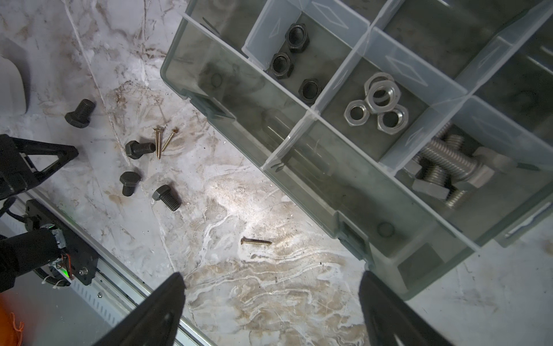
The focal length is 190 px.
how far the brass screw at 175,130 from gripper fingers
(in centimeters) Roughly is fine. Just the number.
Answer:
23
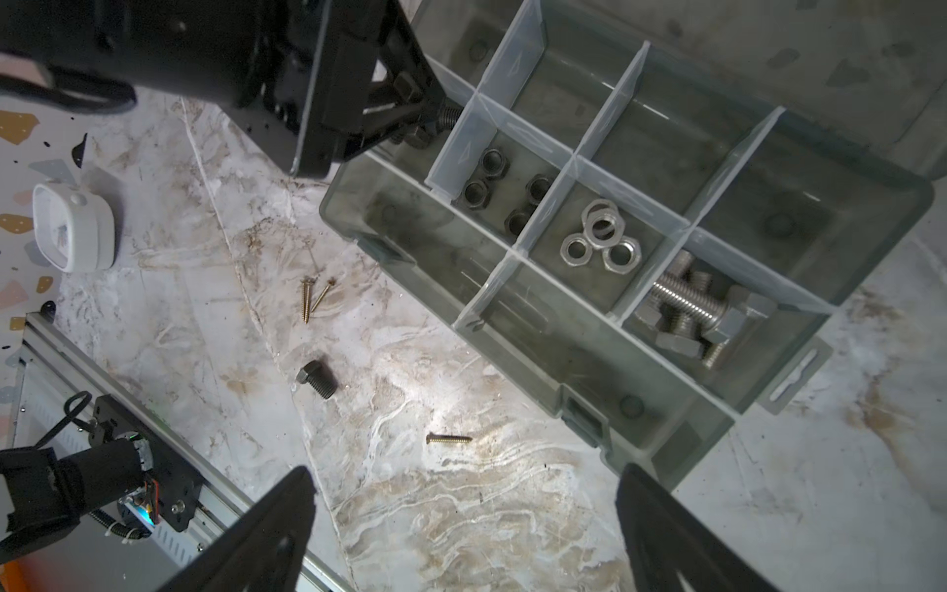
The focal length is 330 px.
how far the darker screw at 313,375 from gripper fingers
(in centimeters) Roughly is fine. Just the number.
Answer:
26
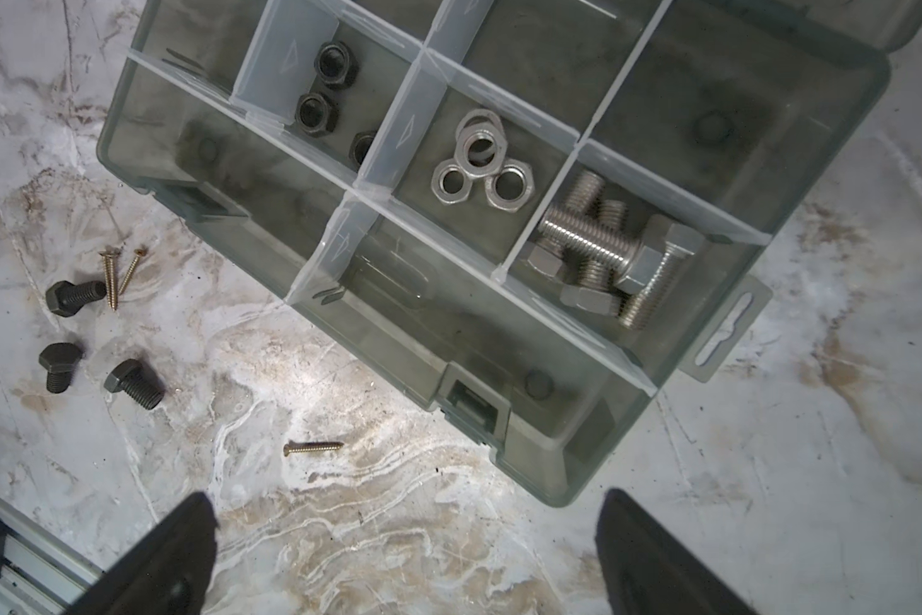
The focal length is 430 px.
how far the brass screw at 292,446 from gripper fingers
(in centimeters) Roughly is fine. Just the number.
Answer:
20
